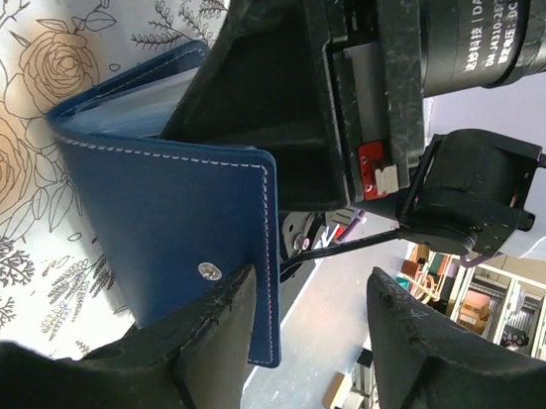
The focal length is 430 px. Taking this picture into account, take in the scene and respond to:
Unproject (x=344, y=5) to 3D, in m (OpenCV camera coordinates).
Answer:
(0.018, -0.050, 0.107)

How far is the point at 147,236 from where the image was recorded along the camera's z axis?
0.155 metres

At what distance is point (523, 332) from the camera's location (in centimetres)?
364.5

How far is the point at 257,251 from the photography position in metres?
0.141

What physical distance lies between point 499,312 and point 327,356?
378.8cm

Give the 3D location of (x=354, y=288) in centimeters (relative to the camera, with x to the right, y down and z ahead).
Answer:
(11.0, 11.3, 56.0)

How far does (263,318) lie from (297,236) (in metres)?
0.168

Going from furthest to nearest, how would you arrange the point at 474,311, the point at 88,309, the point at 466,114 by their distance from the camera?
1. the point at 474,311
2. the point at 466,114
3. the point at 88,309

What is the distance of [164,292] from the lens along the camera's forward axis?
17.0 centimetres

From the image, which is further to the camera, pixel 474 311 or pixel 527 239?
pixel 474 311

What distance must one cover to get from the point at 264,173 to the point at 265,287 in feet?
0.146

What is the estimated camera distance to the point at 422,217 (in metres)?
0.298

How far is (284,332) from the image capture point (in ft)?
1.266

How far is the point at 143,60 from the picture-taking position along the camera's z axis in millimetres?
174

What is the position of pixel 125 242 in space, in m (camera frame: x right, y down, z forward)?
(-0.054, 0.014, 0.162)

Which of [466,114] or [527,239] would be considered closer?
[527,239]

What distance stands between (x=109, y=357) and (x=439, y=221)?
0.854 feet

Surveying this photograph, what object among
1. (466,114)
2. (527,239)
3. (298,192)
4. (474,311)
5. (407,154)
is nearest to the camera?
(407,154)

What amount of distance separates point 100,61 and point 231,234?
7.9 cm

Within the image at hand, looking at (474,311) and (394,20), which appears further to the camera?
(474,311)

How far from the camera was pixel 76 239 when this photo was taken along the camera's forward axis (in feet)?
0.562

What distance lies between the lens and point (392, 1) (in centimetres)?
10.2

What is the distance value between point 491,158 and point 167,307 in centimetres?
23.3
